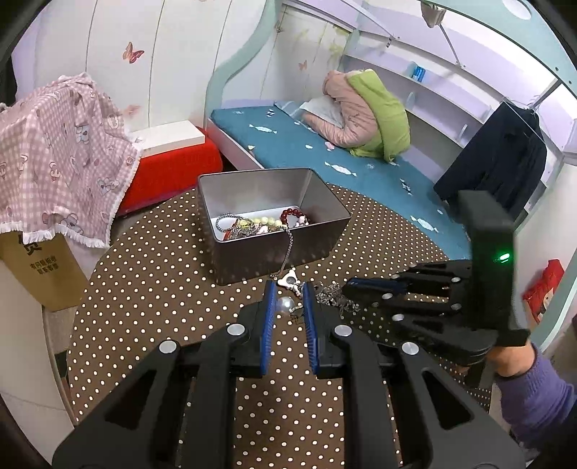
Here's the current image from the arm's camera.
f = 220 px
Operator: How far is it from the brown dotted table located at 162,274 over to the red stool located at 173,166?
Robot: About 102.2 cm.
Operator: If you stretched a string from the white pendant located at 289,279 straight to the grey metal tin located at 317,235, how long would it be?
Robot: About 5.7 cm apart.
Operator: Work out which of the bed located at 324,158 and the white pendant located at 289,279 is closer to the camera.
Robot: I'd say the white pendant.
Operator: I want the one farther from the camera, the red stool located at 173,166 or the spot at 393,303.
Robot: The red stool located at 173,166, I'd say.
